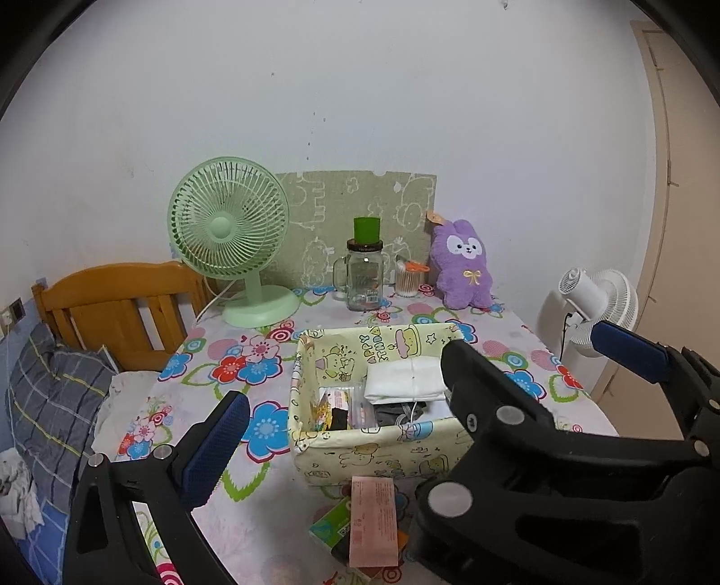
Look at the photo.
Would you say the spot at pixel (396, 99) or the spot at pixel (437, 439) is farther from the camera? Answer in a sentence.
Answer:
The spot at pixel (396, 99) is the more distant one.
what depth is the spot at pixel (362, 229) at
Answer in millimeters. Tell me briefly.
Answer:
Somewhere near 507 millimeters.
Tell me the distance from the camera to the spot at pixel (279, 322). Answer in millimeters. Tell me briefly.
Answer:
Approximately 529 millimeters.
